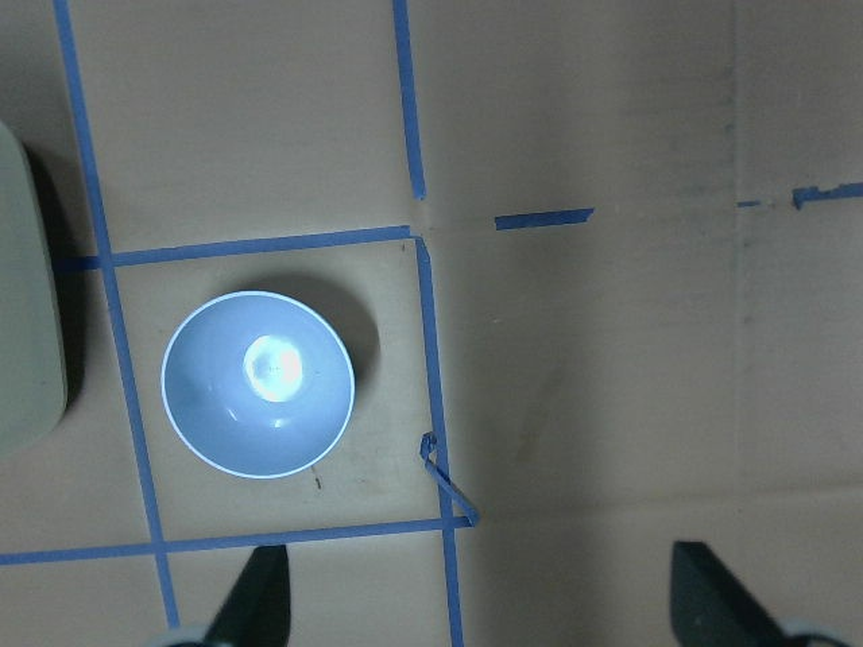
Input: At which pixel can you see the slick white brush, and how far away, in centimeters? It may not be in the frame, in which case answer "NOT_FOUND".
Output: NOT_FOUND
